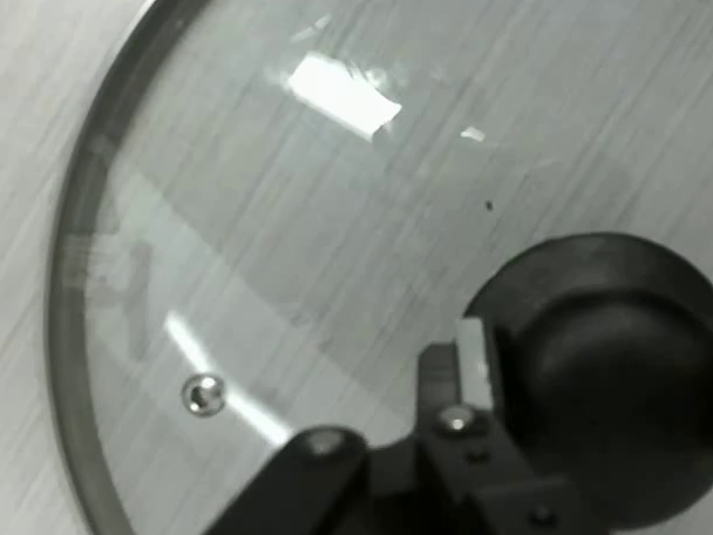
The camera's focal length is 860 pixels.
Can you tell how much farther the camera is from the point at (222, 483) than from the point at (551, 277)?
1. 6.3 centimeters
2. 3.6 centimeters
3. 11.1 centimeters
4. 19.4 centimeters
1
Which of these two is further from the camera: the point at (197, 101), the point at (564, 453)?
1. the point at (197, 101)
2. the point at (564, 453)
1
How far does the point at (156, 154) lie from the point of view of this shot?
1. 13.8 centimeters
2. 21.0 centimeters
3. 9.1 centimeters
2
Tell me if the point at (299, 194) is nearer to the camera than 33 centimeters.
1. No
2. Yes
2
Not the pixel distance, the real one: how far is the point at (564, 453) from the point at (197, 101)?
1. 19.6 centimeters
2. 11.8 centimeters
3. 4.3 centimeters
4. 7.1 centimeters
2
Tell me the distance from the camera to the point at (239, 257).
1. 13.4 centimeters
2. 33.8 centimeters
3. 21.2 centimeters
4. 53.7 centimeters
3
